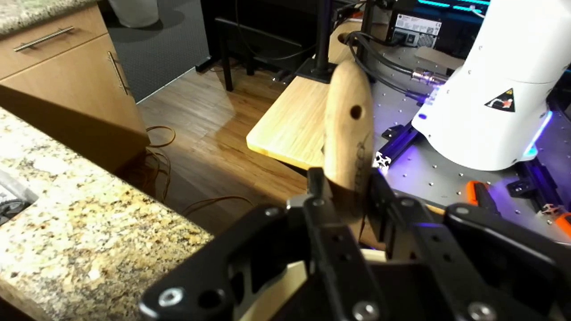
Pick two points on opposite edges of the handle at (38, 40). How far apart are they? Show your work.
True size ≈ 19.6 cm
Edge pixels: (14, 50), (73, 27)
Apparent size = sqrt((73 - 14)^2 + (50 - 27)^2) = 63 px
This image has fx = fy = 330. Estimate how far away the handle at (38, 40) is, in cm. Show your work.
Depth = focal length * true size / apparent size = 330 * 19.6 / 63 = 102.7 cm
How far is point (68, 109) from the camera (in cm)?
124.8
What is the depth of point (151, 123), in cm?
195.6
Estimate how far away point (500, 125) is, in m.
0.440
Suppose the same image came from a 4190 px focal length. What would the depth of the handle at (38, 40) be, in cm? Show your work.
Depth = focal length * true size / apparent size = 4190 * 19.6 / 63 = 1303.6 cm
